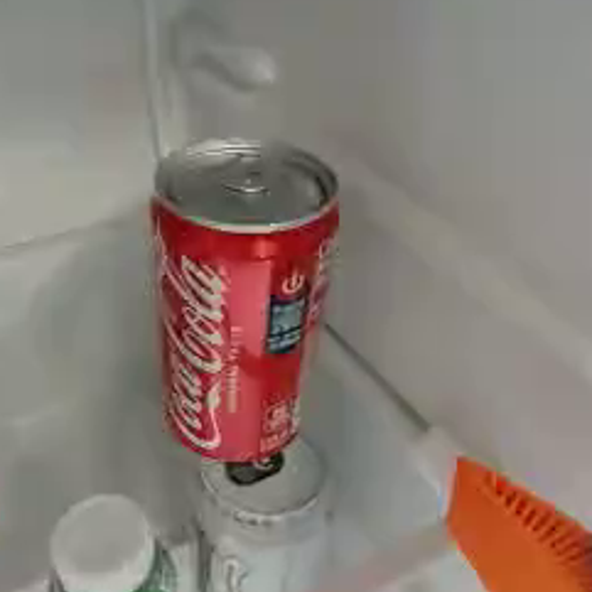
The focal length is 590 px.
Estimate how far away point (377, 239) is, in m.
0.226
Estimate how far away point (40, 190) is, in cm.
33.0
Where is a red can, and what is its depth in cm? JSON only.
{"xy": [241, 210], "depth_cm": 15.9}
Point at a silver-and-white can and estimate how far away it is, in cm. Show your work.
Position in the image: (264, 512)
Opposite edges: (201, 539), (328, 533)
Span in pixels = sqrt((328 - 201)^2 + (539 - 533)^2) = 127 px
Actual span ≈ 5.2 cm
Distance from the camera = focal length * actual span / span in pixels = 590 * 5.2 / 127 = 24.2 cm
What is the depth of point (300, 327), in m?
0.181
